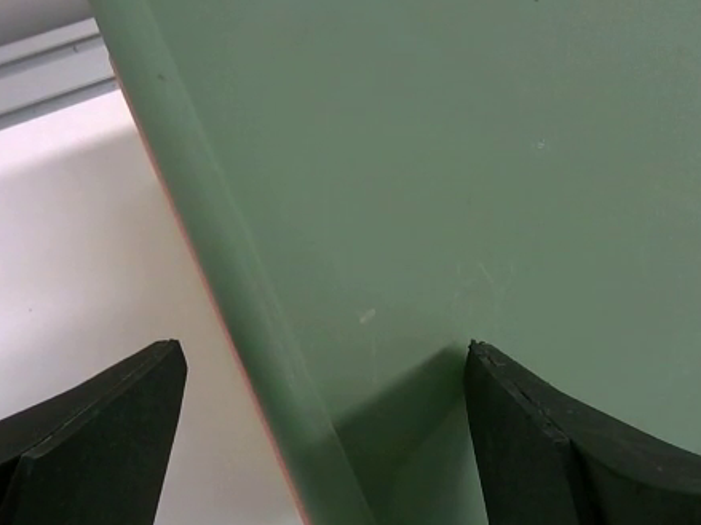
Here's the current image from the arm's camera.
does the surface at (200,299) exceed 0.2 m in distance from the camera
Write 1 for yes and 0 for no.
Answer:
1
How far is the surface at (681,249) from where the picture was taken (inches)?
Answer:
6.5 in
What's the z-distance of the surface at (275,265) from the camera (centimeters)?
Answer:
14.3 cm
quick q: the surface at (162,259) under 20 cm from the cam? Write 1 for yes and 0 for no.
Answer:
0
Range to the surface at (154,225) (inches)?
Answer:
14.0 in
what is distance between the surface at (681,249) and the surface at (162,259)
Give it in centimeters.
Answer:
27.1 cm
